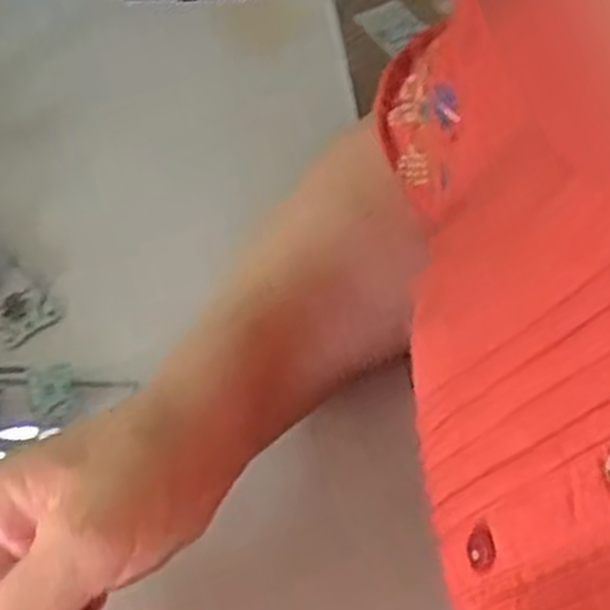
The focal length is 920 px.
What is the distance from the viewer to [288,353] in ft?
1.238

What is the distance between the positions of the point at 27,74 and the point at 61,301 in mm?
190

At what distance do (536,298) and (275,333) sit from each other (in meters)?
0.120

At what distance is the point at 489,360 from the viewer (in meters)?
0.304

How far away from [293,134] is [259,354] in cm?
26.0

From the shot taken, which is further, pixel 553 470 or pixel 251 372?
pixel 251 372

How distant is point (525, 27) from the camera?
62.5 centimetres

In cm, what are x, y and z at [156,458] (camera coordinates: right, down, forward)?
(-5.0, 5.2, 30.8)

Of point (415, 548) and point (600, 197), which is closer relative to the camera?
point (600, 197)

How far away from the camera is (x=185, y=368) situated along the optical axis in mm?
349

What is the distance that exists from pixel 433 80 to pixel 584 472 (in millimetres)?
197

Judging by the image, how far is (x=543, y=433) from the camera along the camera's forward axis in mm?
290

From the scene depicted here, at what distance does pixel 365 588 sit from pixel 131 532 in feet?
0.469

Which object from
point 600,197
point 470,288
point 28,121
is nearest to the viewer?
point 600,197

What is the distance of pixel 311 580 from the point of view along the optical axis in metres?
0.389

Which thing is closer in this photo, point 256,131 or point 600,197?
point 600,197

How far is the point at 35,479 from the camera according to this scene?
299mm

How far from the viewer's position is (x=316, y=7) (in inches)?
23.42

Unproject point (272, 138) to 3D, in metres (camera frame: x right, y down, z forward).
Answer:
(-0.021, -0.107, 0.583)

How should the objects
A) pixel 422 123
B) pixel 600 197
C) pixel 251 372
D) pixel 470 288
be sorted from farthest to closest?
pixel 422 123
pixel 251 372
pixel 470 288
pixel 600 197

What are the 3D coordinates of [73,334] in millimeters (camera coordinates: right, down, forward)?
(-117, 15, 458)

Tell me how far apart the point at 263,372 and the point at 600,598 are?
150 mm

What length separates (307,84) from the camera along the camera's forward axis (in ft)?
1.911
